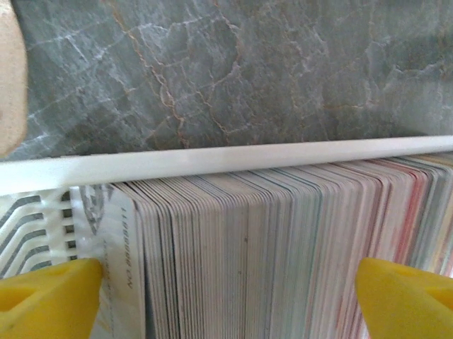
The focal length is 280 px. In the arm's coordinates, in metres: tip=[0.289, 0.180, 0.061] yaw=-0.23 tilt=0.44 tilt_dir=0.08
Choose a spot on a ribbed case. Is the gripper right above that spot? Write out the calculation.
Ribbed case: at (212, 159)
Spot straight below the gripper: (230, 271)
Gap right in the picture: about -0.004 m
Gap up in the picture: about 0.038 m
Picture right, in the arm's axes = (cos(yaw), sin(yaw)) = (cos(-0.23), sin(-0.23)) = (0.974, -0.228)
Picture up, in the arm's axes = (-sin(yaw), cos(yaw)) = (0.228, 0.974)
Move = gap right * picture right + gap up * picture up = -0.004 * (0.974, -0.228) + 0.038 * (0.228, 0.974) = (0.005, 0.038) m
New position = tip + move = (0.289, 0.180) + (0.005, 0.038) = (0.294, 0.218) m
Length of the move = sqrt(0.005^2 + 0.038^2) = 0.038 m
Lined up (within 0.02 m)? 0.038 >= 0.02, so no
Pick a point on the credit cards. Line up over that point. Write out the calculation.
Credit cards: at (269, 240)
Spot straight below the gripper: (230, 271)
Gap right in the picture: about 0.009 m
Gap up in the picture: about 0.015 m
Picture right, in the arm's axes = (cos(yaw), sin(yaw)) = (cos(-0.23), sin(-0.23)) = (0.974, -0.228)
Picture up, in the arm's axes = (-sin(yaw), cos(yaw)) = (0.228, 0.974)
Move = gap right * picture right + gap up * picture up = 0.009 * (0.974, -0.228) + 0.015 * (0.228, 0.974) = (0.012, 0.013) m
New position = tip + move = (0.289, 0.180) + (0.012, 0.013) = (0.301, 0.193) m
Length of the move = sqrt(0.012^2 + 0.013^2) = 0.018 m
Lined up to begin with (within 0.02 m)? 0.018 < 0.02, so yes
